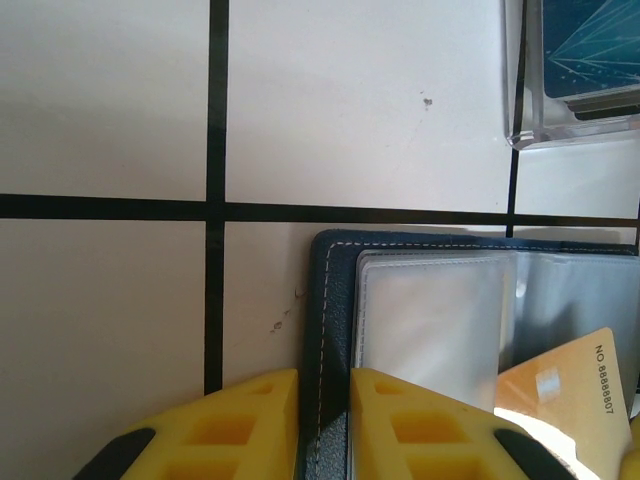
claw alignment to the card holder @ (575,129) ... Right by 3 in, then up by 2 in
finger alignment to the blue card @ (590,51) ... Right by 3 in, then up by 3 in
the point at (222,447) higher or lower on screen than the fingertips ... Lower
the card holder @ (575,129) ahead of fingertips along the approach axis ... 2 in
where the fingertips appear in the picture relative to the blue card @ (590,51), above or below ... Below
